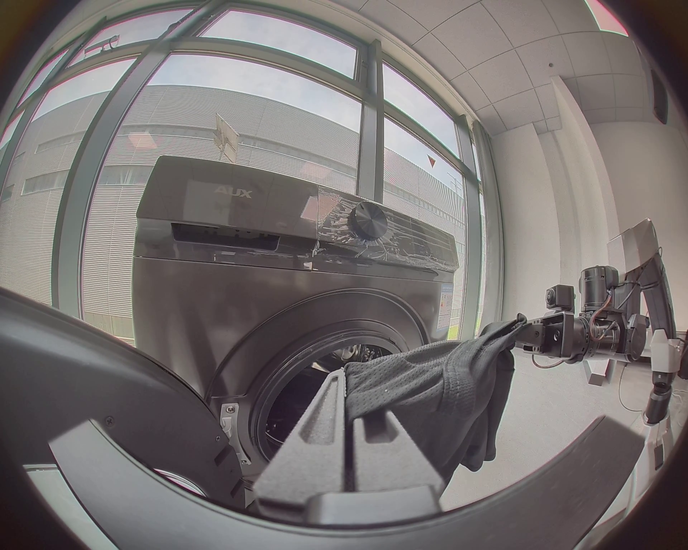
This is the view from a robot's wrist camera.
Work out how far point <393, 125> is from the camera's viewpoint. [inches] Roughly is fine. Just the number. 44
depth from camera for point <225, 149>
[inches] Roughly is fine. Just the number. 28
Check which of point <216, 262> and point <423, 291> is farther from the camera. point <423, 291>
Could you estimate how far point <380, 252> is from the camera in inches? Roughly is fine. Just the number. 12
Can you tell me which is farther away, point <197, 252> or point <217, 120>? point <217, 120>
